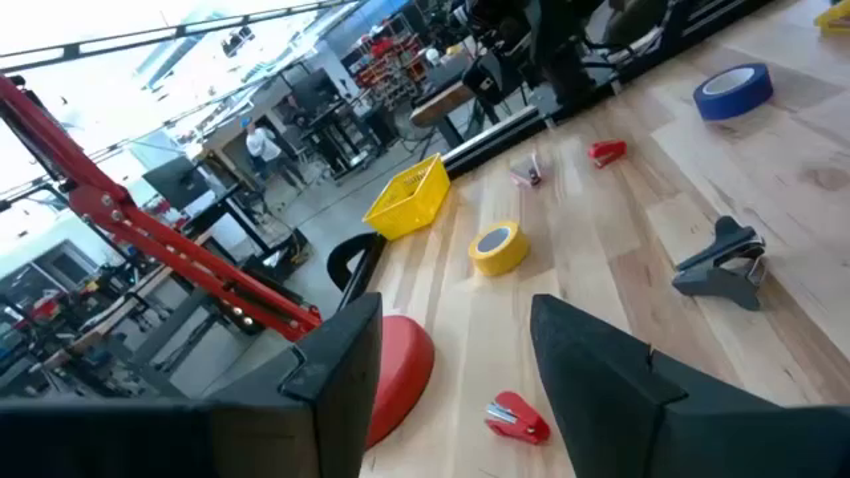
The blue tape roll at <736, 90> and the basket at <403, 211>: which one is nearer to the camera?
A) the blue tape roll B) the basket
A) the blue tape roll

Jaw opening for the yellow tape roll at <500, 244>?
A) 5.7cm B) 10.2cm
A) 5.7cm

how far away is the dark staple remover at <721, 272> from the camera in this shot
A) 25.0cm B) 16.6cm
A) 25.0cm

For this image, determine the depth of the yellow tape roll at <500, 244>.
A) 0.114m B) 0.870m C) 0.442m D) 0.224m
C) 0.442m

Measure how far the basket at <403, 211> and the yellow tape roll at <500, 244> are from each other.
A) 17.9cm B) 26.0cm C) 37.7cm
B) 26.0cm

